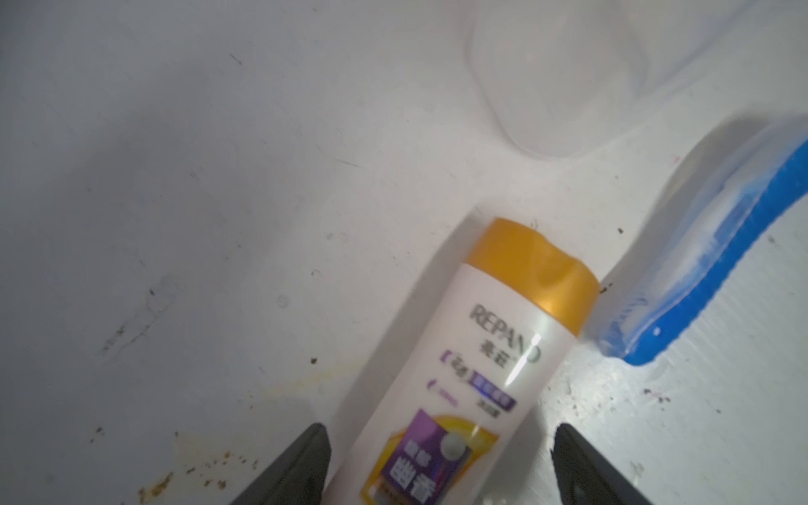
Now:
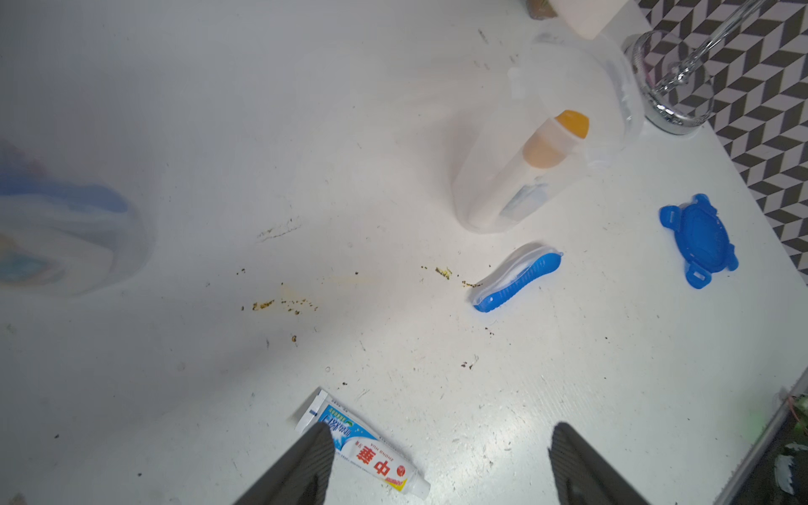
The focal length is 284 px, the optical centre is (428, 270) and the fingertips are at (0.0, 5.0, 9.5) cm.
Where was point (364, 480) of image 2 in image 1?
out of view
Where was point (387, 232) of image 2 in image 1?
[351, 239]
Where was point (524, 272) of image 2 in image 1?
[739, 220]
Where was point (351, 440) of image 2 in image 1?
out of view
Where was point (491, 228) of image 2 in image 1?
[598, 133]
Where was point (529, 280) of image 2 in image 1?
[754, 235]
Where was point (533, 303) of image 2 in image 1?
[763, 284]
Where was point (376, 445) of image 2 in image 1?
out of view
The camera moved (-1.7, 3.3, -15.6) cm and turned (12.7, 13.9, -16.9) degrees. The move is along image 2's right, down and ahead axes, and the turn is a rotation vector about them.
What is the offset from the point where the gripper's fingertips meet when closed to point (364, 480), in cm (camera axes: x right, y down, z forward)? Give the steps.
Match in image 1: out of view, so can't triangulate
Estimated depth ≈ 20.9 cm
Right of the camera ≈ -4.8 cm
Down from the camera ≈ 14.5 cm
Offset = (right, down, depth) − fingertips = (-4.8, 14.5, 20.9) − (0.0, 5.0, 9.5) = (-4.8, 9.5, 11.4) cm
Between the fingers? no
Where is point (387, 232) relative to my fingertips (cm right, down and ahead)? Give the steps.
Match in image 1: (351, 239)
Lens distortion: small
Without the rotation = (351, 239) rotated by (-12.7, -13.9, 16.9) degrees = (276, 268)
Shift in x = 276 − 387 = -111 px
Pixels from centre = 276 − 428 = -152 px
Depth = (focal length × move right − pixels from centre × move ahead) / shift = (284 × (-1.7) − (-152) × (-15.6)) / (-111) = (-482.8 − 2371.2) / (-111) = -2854 / (-111) = 25.7 cm
Right of the camera ≈ -3.7 cm
Down from the camera ≈ -3.2 cm
Offset = (right, down, depth) − fingertips = (-3.7, -3.2, 25.7) − (0.0, 5.0, 9.5) = (-3.7, -8.2, 16.2) cm
Between the fingers? no
